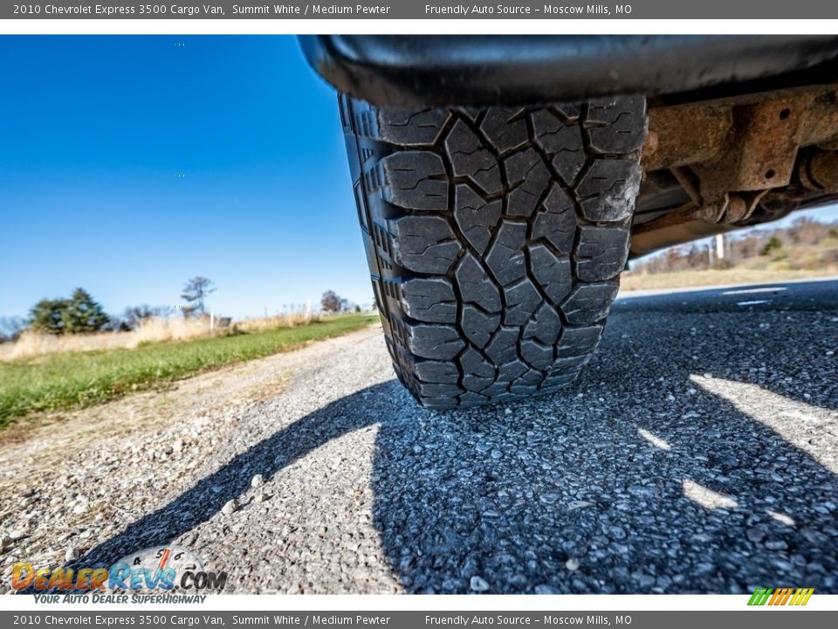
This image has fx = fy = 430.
What depth does the camera see the tire seen at column 494, row 239 at? about 375 mm
teleop here, will the tire seen at column 494, row 239 fit between the pads at 120 mm open? no
To pick up the tread block seen at column 472, row 159, how wide is it across? about 32 mm
